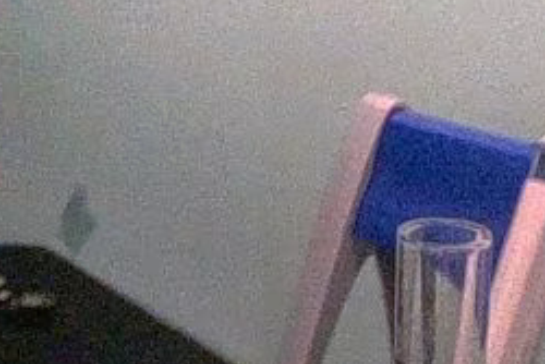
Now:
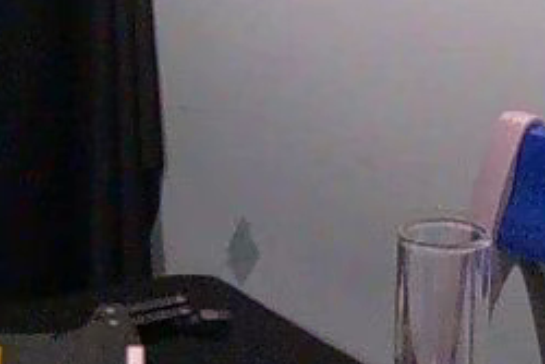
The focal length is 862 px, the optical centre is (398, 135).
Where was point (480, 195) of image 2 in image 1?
[339, 177]
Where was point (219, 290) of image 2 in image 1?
[45, 271]
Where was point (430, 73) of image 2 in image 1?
[289, 46]
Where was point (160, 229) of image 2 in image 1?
out of view
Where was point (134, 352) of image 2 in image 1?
out of view
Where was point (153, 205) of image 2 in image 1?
out of view
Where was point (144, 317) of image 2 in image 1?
out of view
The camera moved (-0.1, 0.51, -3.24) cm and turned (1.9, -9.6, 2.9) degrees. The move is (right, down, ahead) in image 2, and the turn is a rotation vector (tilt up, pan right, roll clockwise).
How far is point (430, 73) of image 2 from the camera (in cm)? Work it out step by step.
Same point in image 1: (289, 46)
Lens distortion: small
Corrected for the turn = (289, 46) rotated by (-1.9, 9.6, -2.9) degrees = (430, 77)
Disparity in y = 77 - 73 = 4 px, too small to triangulate
Depth by eye ≈ 67.8 cm
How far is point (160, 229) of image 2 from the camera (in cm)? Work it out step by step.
Same point in image 1: out of view, so can't triangulate
Depth by eye ≈ 111.2 cm
